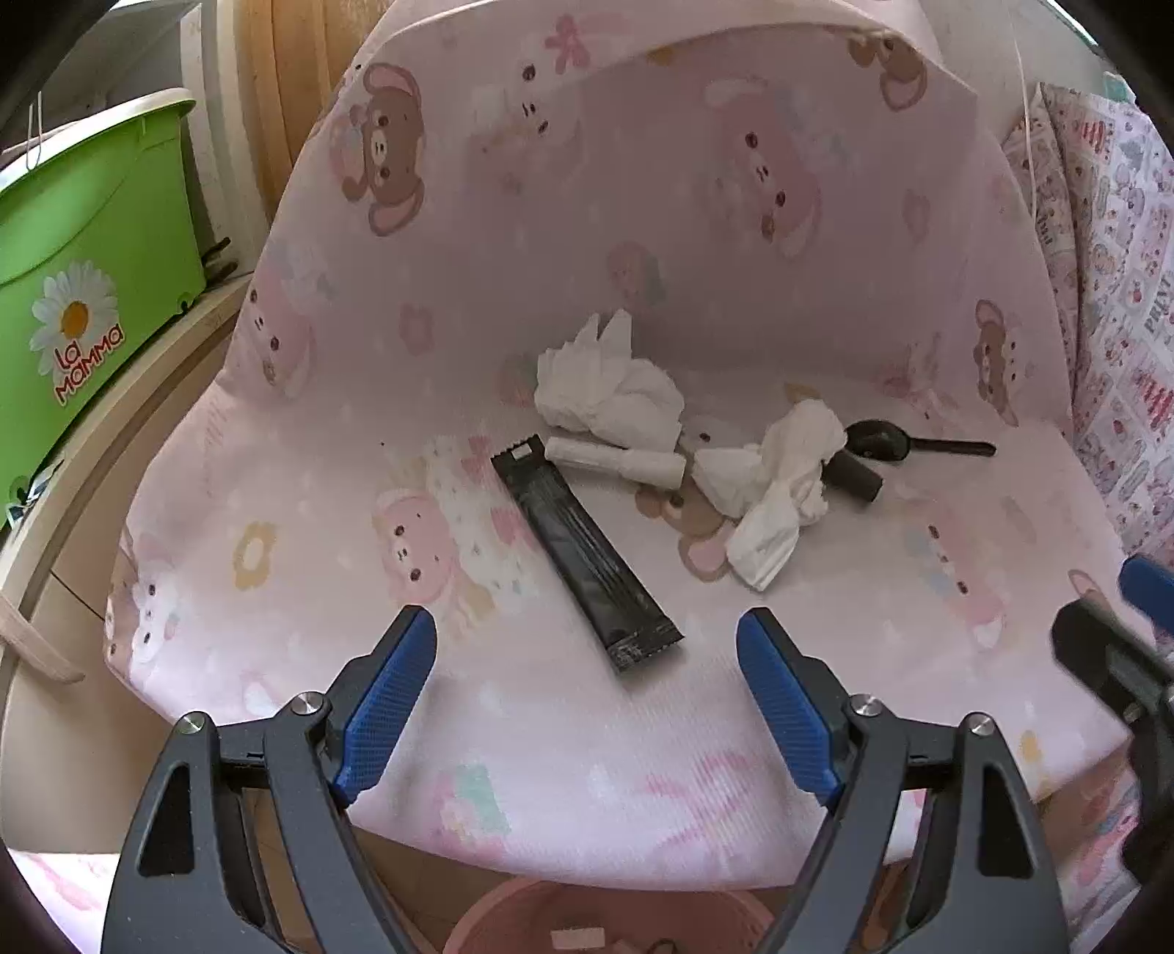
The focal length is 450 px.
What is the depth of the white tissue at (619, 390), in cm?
19.3
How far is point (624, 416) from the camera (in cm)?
18.1
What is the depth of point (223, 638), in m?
0.12
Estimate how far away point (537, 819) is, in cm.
9.3
